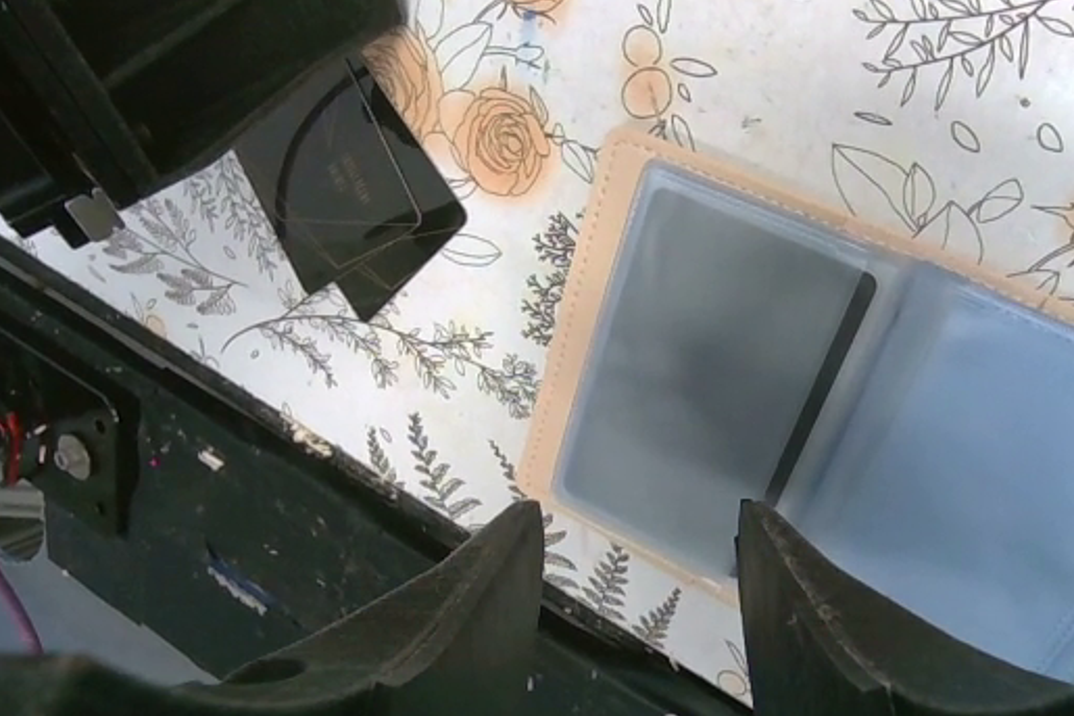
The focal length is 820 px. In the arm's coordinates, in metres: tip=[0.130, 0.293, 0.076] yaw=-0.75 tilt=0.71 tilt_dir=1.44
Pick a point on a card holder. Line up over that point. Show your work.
Card holder: pixel (1054, 481)
Where the gripper would land: (740, 438)
Error right in the picture: about 0.068 m
Error up in the picture: about 0.000 m
Picture right, in the arm's axes = (cos(yaw), sin(yaw)) = (cos(-0.75), sin(-0.75)) = (0.732, -0.682)
Picture up, in the arm's axes = (-sin(yaw), cos(yaw)) = (0.682, 0.732)
Move = error right * picture right + error up * picture up = 0.068 * (0.732, -0.682) + 0.000 * (0.682, 0.732) = (0.050, -0.046) m
Goal = tip + move = (0.130, 0.293) + (0.050, -0.046) = (0.180, 0.247) m
Length of the move = sqrt(0.050^2 + (-0.046)^2) = 0.068 m
Already lined up (within 0.02 m)? 0.068 >= 0.02, so no
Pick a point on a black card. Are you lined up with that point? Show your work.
Black card: pixel (359, 207)
Where the gripper would land: (740, 438)
Error right in the picture: about -0.119 m
Error up in the picture: about 0.050 m
Picture right, in the arm's axes = (cos(yaw), sin(yaw)) = (cos(-0.75), sin(-0.75)) = (0.732, -0.682)
Picture up, in the arm's axes = (-sin(yaw), cos(yaw)) = (0.682, 0.732)
Move = error right * picture right + error up * picture up = -0.119 * (0.732, -0.682) + 0.050 * (0.682, 0.732) = (-0.053, 0.118) m
Goal = tip + move = (0.130, 0.293) + (-0.053, 0.118) = (0.077, 0.411) m
Length of the move = sqrt((-0.053)^2 + 0.118^2) = 0.129 m
Lined up (within 0.02 m)? 0.129 >= 0.02, so no
